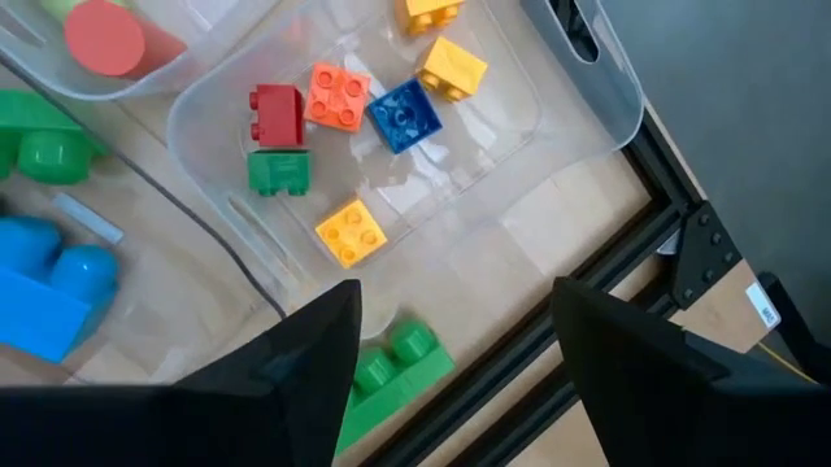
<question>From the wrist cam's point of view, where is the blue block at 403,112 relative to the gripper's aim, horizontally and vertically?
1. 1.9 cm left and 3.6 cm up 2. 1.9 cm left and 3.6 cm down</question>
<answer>1. 1.9 cm left and 3.6 cm up</answer>
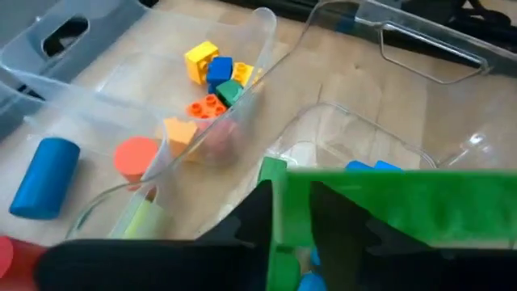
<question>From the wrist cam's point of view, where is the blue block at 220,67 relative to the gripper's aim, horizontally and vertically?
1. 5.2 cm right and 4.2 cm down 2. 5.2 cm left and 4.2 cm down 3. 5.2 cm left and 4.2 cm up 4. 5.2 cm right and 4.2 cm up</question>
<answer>3. 5.2 cm left and 4.2 cm up</answer>
